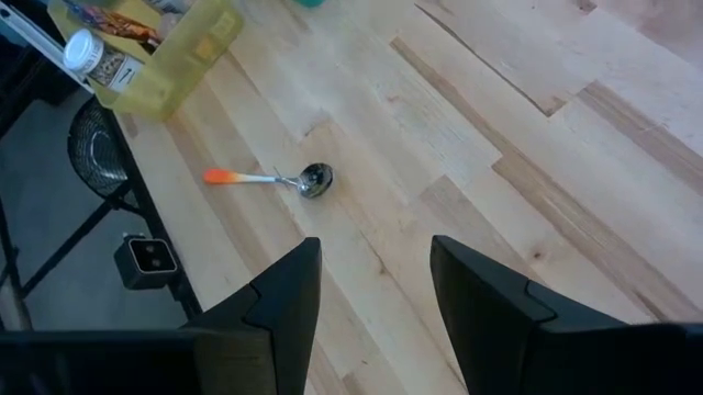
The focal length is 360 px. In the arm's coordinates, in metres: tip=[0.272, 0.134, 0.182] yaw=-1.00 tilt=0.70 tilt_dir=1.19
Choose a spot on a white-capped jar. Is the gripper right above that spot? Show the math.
White-capped jar: at (93, 58)
Spot straight below the gripper: (471, 263)
Offset right in the picture ≈ -0.336 m
Offset up in the picture ≈ 0.200 m
Picture right, in the arm's axes = (cos(yaw), sin(yaw)) = (cos(-1.00), sin(-1.00)) = (0.540, -0.841)
Picture up, in the arm's axes = (-sin(yaw), cos(yaw)) = (0.841, 0.540)
Move = offset right * picture right + offset up * picture up = -0.336 * (0.540, -0.841) + 0.200 * (0.841, 0.540) = (-0.013, 0.391) m
Goal = tip + move = (0.272, 0.134) + (-0.013, 0.391) = (0.259, 0.525) m
Distance to move = sqrt((-0.013)^2 + 0.391^2) = 0.391 m
Lined up (within 0.02 m)? 0.391 >= 0.02, so no
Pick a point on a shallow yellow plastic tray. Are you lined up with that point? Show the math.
Shallow yellow plastic tray: at (209, 27)
Spot straight below the gripper: (471, 263)
Offset right in the picture ≈ -0.258 m
Offset up in the picture ≈ 0.257 m
Picture right, in the arm's axes = (cos(yaw), sin(yaw)) = (cos(-1.00), sin(-1.00)) = (0.540, -0.841)
Picture up, in the arm's axes = (-sin(yaw), cos(yaw)) = (0.841, 0.540)
Move = offset right * picture right + offset up * picture up = -0.258 * (0.540, -0.841) + 0.257 * (0.841, 0.540) = (0.077, 0.356) m
Goal = tip + move = (0.272, 0.134) + (0.077, 0.356) = (0.349, 0.490) m
Distance to move = sqrt(0.077^2 + 0.356^2) = 0.364 m
Lined up (within 0.02 m)? 0.364 >= 0.02, so no
